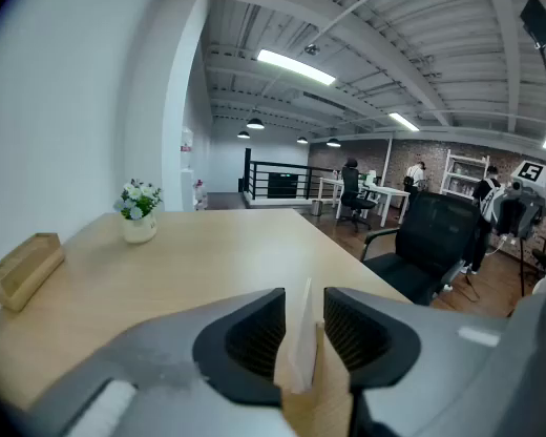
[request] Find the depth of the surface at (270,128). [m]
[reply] Approx. 4.78 m
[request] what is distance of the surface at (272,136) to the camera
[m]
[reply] Approx. 4.84 m
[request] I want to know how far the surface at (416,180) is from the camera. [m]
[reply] Approx. 2.72 m
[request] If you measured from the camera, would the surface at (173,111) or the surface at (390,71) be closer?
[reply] The surface at (173,111)
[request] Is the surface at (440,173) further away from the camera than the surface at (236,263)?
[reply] Yes
